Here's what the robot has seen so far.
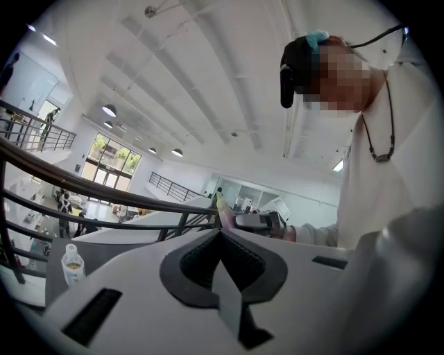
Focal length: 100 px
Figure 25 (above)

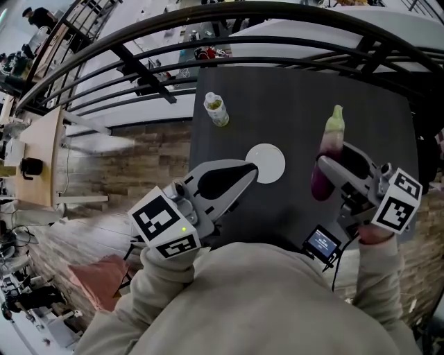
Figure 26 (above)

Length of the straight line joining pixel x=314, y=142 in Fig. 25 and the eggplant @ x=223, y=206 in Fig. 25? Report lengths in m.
3.33
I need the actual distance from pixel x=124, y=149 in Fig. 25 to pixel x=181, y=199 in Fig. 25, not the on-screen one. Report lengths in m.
4.84
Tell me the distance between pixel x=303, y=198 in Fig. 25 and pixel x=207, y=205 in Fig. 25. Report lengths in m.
3.07
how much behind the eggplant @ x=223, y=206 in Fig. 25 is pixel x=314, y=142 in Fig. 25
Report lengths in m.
1.95
